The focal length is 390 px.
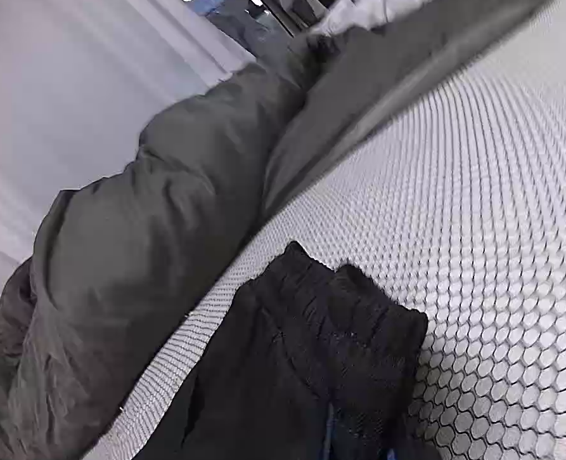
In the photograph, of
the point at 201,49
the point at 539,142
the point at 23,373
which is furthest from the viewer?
the point at 201,49

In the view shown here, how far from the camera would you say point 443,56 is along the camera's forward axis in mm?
451

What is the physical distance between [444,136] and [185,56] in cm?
168.6

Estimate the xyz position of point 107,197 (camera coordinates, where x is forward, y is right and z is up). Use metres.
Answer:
(0.598, -0.287, 0.065)

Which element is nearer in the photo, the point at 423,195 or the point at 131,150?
the point at 423,195

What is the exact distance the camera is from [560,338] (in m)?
0.130

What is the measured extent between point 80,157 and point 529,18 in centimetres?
199.4

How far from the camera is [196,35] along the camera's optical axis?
166.5 centimetres

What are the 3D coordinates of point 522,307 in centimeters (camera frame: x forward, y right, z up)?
(15.7, 11.2, -3.3)

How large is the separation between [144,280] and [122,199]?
13.3 centimetres

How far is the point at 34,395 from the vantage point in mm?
672

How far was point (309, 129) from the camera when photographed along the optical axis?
1.812 feet

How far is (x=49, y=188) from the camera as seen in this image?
1856 mm

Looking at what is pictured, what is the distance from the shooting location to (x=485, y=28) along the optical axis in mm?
427

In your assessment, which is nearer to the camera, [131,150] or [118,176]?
[118,176]

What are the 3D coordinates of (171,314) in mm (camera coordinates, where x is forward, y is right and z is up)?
(586, -176, -123)

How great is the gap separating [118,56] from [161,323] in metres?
1.683

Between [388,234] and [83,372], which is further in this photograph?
[83,372]

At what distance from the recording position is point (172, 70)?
5.816ft

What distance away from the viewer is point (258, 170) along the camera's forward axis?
58.3 centimetres

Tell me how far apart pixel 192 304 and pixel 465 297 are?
47.1cm

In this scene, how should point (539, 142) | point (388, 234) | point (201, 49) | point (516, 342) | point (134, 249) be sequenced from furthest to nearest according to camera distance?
point (201, 49)
point (134, 249)
point (388, 234)
point (539, 142)
point (516, 342)

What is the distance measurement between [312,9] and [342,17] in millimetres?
1434
